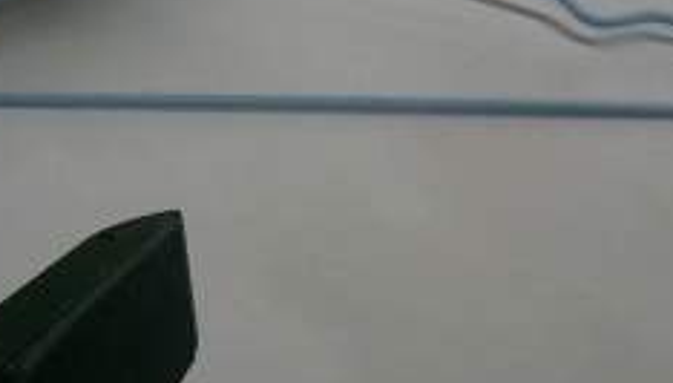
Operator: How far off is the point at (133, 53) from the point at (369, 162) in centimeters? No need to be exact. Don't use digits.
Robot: Twelve centimetres
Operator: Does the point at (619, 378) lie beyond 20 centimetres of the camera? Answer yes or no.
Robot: No
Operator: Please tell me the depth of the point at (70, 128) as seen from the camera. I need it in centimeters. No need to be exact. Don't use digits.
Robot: Twenty-six centimetres
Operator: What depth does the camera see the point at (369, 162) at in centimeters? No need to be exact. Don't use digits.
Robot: Twenty-two centimetres
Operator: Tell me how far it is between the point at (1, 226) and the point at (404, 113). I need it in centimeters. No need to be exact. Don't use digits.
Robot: Fifteen centimetres
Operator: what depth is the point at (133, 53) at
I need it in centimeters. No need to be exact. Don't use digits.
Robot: Twenty-eight centimetres
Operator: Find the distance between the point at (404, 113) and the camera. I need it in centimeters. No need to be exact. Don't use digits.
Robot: Twenty-three centimetres
